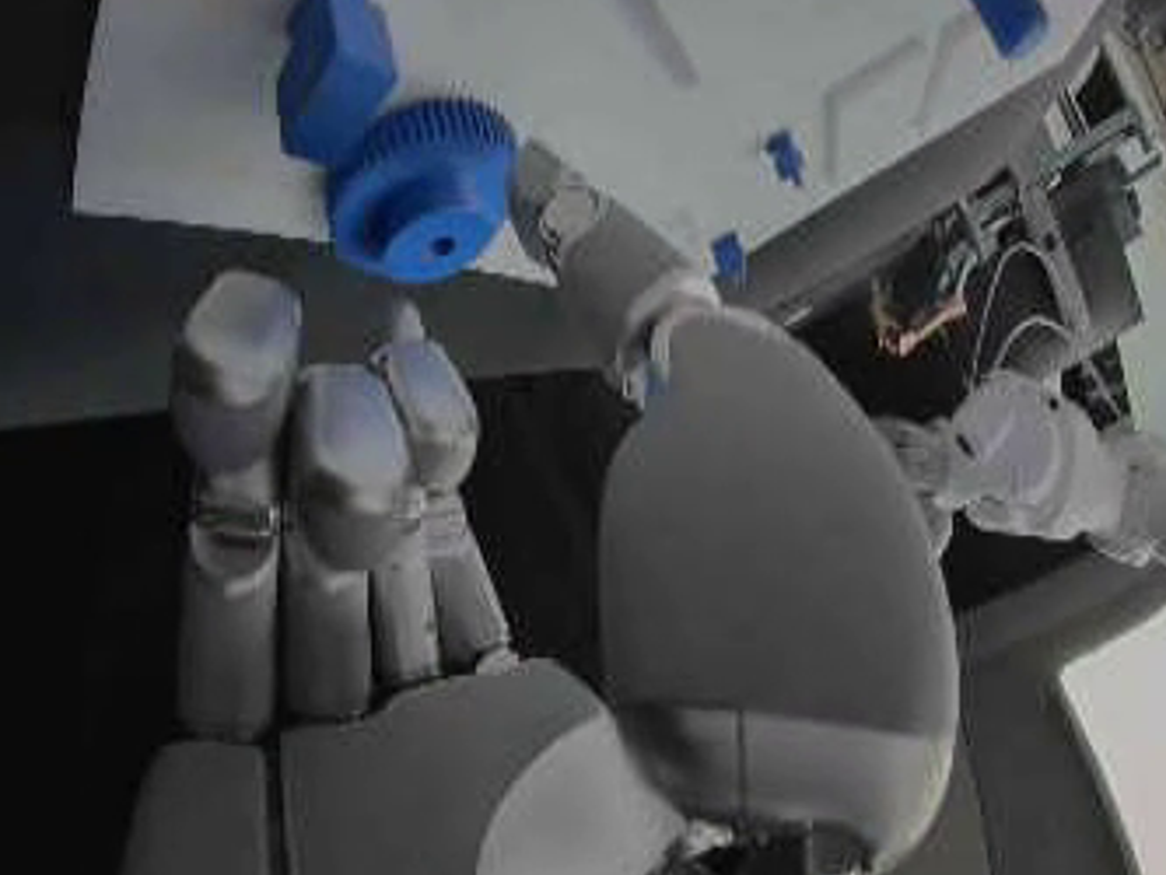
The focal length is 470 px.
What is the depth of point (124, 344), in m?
0.146
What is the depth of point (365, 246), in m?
0.130
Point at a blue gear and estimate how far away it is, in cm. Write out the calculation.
Location: (425, 187)
Edges: (421, 103), (421, 281)
Apparent size = 281 - 103 = 178 px
Real size ≈ 4.5 cm
Depth = focal length * real size / apparent size = 470 * 4.5 / 178 = 11.9 cm
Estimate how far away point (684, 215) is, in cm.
23.7
